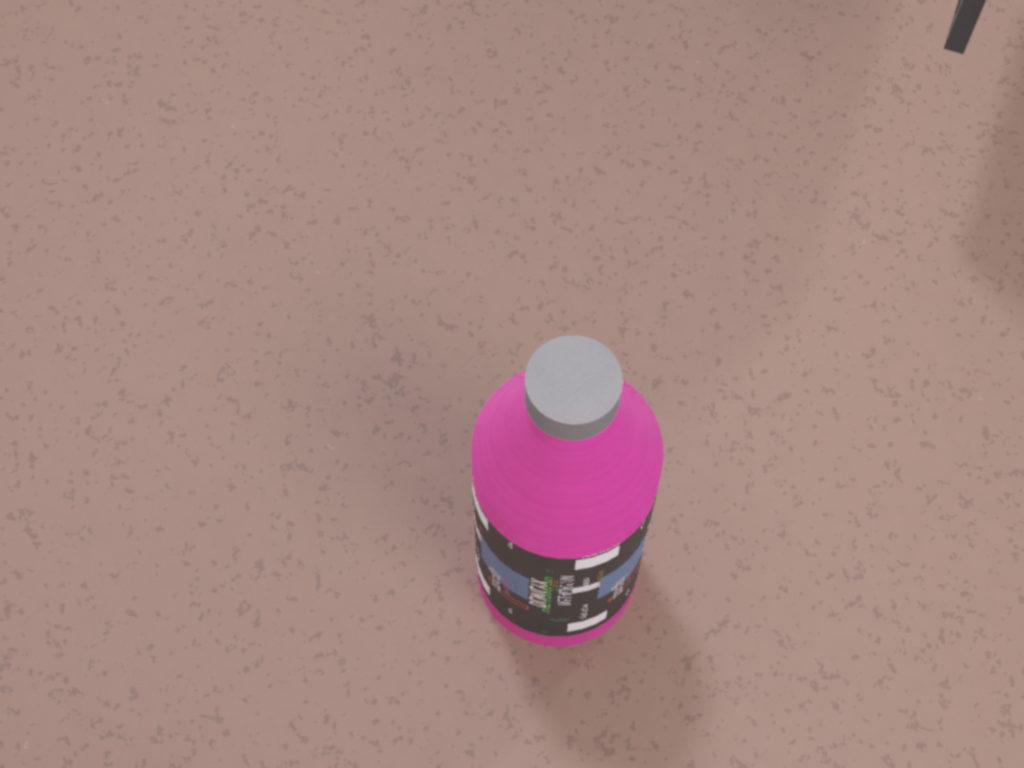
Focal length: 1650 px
Question: Tell me how far it is between pixel 49,669 and the bottle at 563,493. No need to be exact. Use a full sentence.
Answer: Measured in 3D, the distance from pixel 49,669 to the bottle at 563,493 is 25 cm.

Question: In terms of distance from the camera, does pixel 532,509 exceed pixel 221,575? Yes or no?
Answer: no

Question: How far away does the bottle at 563,493 sit from the point where this was shot? No need to be exact. Use a full sentence.
Answer: The distance from the camera to the bottle at 563,493 comes out to 53 cm.

Question: What depth would a depth sensor at the camera report for pixel 636,469? No need to be exact. Use a full sentence.
Answer: Pixel 636,469 lies at roughly 54 cm from the camera.

Question: From this vantage point, how far off is pixel 185,737? No need to be exact. Use a full sentence.
Answer: The camera depth at pixel 185,737 is 64 cm.

Question: How far would I have to move to get from pixel 636,469 to pixel 532,509 in a straight line? No need to be exact. Use a full sentence.
Answer: Pixel 636,469 and pixel 532,509 are 4 cm apart.

